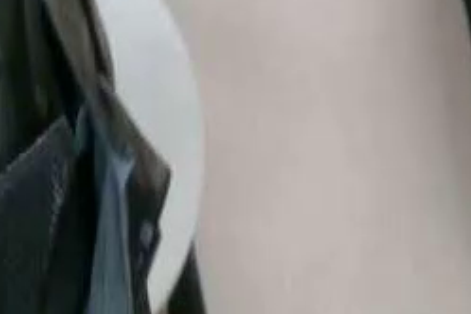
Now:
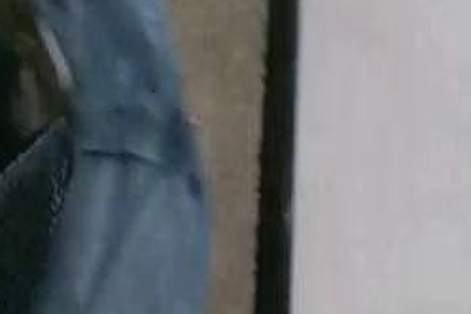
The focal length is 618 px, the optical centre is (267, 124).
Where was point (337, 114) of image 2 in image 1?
[209, 114]
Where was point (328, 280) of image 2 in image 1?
[230, 256]
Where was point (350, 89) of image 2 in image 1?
[216, 89]
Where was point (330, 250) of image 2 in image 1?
[226, 230]
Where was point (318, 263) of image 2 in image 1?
[219, 246]
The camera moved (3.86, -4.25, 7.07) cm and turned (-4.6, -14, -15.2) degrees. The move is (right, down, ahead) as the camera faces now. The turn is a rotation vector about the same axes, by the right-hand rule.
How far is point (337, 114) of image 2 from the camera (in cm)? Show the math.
In image 1: (209, 114)
Lens distortion: small
Corrected for the turn = (209, 114) rotated by (4.6, 14, 15.2) degrees = (371, 69)
Shift in y = 69 - 114 = -45 px
Pixels from centre = 69 - 124 = -55 px
Depth = (focal length × move down - pixels from centre × move ahead) / shift = (618 × (-4.25) - (-55) × 7.07) / (-45) = (-2626.5 - (-388.85)) / (-45) = -2237.65 / (-45) = 49.7 cm
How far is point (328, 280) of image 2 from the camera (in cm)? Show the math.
In image 1: (230, 256)
Lens distortion: small, but non-square pixels can throw off triangulation
Depth ≈ 49.3 cm
